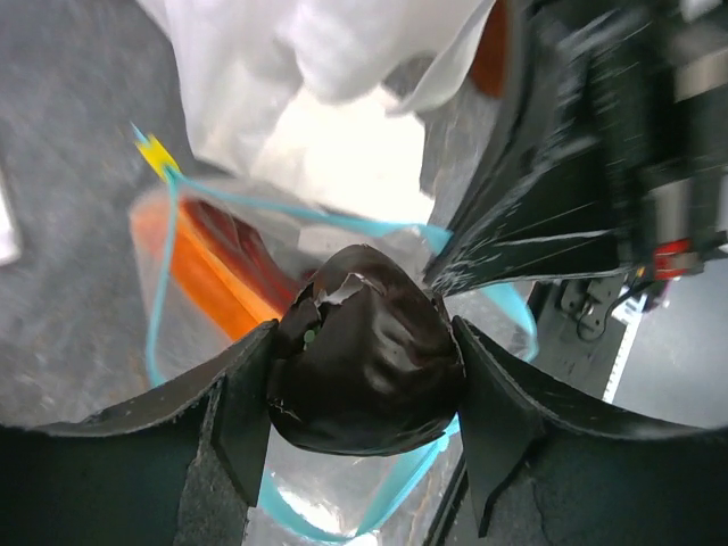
[INFO] depth of pixel (x=679, y=300) (cm): 56.2
[INFO] point-to-point distance pixel (x=209, y=167)–pixel (x=159, y=355) (cm): 17.3
[INFO] pixel (x=529, y=122) / pixel (x=3, y=159) distance (cm): 41.4
[INFO] viewer distance to pixel (x=3, y=159) (cm): 35.9
[INFO] lens-to-pixel (x=529, y=122) distance (cm): 14.1
[INFO] d(pixel (x=614, y=295), pixel (x=698, y=391)) (cm): 17.8
